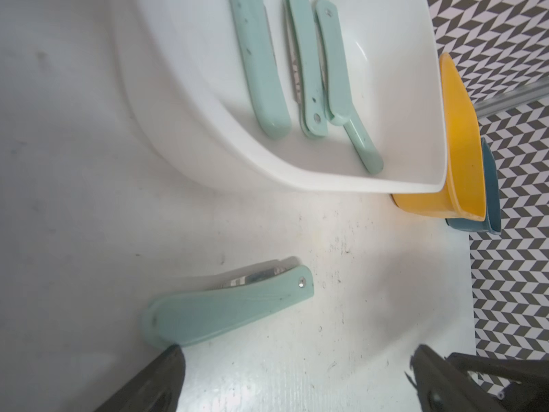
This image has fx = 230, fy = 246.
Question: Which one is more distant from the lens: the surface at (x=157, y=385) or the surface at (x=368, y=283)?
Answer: The surface at (x=368, y=283).

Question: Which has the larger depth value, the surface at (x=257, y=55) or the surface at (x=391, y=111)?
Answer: The surface at (x=391, y=111).

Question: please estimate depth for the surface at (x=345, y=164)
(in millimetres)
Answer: ~219 millimetres.

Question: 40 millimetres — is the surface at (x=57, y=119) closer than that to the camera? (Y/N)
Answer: N.

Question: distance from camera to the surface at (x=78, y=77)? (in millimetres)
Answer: ~96 millimetres.

